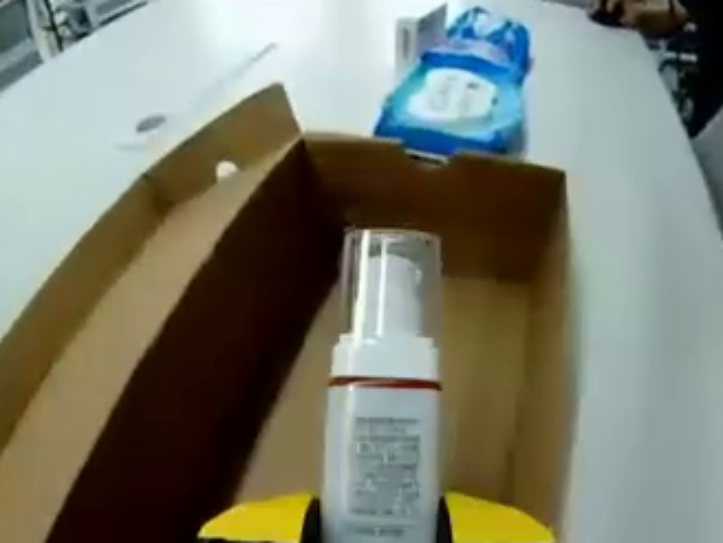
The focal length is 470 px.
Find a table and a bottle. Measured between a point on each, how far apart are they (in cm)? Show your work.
Table: at (5, 254), depth ~ 34.5 cm
Bottle: at (384, 462), depth ~ 9.7 cm
Difference across the image ~ 36.8 cm
Depth difference = 34.5 - 9.7 = 24.8 cm
Straight-line distance = sqrt(difference across the image**2 + depth difference**2) = sqrt(36.8**2 + 24.8**2) = 44.4 cm
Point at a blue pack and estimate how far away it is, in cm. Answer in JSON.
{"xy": [457, 100], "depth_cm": 39.8}
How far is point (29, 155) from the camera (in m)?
0.47
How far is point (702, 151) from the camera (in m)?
0.43
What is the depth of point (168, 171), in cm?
32.3
